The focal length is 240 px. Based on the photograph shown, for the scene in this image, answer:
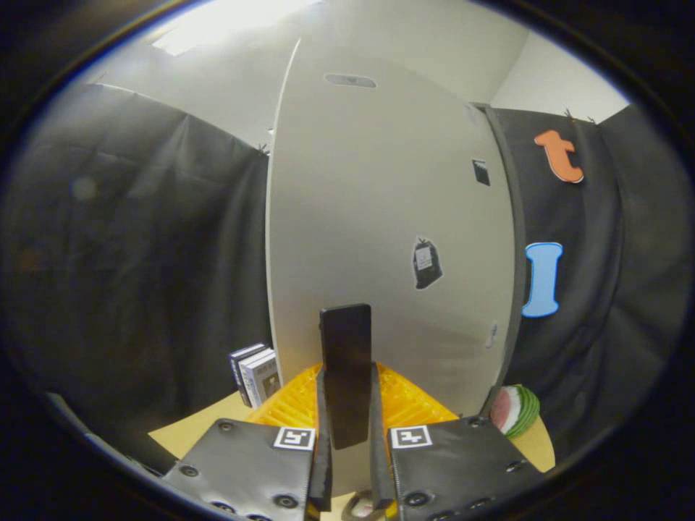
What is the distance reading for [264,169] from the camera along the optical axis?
1051 millimetres

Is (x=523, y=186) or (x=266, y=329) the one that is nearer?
(x=523, y=186)

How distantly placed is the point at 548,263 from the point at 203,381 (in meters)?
1.314

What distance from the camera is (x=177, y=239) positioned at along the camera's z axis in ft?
2.237

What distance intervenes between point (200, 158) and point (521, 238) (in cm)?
105.1

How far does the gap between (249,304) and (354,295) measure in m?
0.918

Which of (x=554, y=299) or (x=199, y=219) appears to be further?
(x=199, y=219)

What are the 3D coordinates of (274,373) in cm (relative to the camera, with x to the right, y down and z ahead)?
(-22.7, 39.5, 63.1)

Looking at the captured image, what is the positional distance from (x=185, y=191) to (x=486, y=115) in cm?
93.2

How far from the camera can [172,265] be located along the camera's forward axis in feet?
2.165

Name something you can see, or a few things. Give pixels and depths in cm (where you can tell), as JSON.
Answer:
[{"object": "dark flat handle", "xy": [347, 373]}, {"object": "round watermelon-slice toy", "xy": [515, 411], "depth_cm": 39.4}, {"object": "small dark sticker", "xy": [426, 264]}, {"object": "orange ribbed crate", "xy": [289, 405]}, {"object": "tan table", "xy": [202, 427]}]

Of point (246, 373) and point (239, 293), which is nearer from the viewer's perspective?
point (246, 373)

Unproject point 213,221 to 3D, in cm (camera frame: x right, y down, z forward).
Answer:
(-52.4, -17.9, 81.8)

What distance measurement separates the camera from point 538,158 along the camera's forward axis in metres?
0.525

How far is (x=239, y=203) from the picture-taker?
931 mm

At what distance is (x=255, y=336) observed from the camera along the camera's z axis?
0.937 m

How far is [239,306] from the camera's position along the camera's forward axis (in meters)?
0.904

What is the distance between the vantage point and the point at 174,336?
0.626 meters
